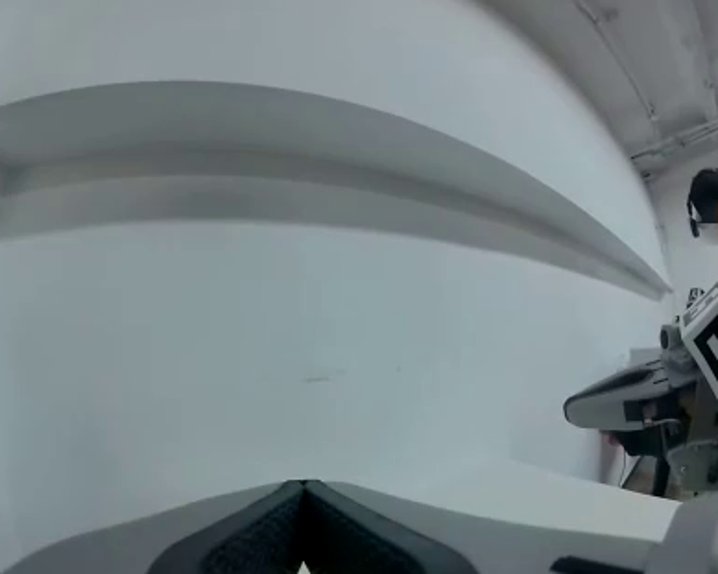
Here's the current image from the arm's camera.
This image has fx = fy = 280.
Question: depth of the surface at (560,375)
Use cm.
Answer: 88.8 centimetres

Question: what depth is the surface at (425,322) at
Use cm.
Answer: 61.0 centimetres

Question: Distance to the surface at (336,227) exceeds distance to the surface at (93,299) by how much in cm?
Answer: 24.0 centimetres

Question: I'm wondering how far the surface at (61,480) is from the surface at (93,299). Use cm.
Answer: 30.5 centimetres

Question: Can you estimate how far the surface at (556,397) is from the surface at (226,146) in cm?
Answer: 119.4 centimetres

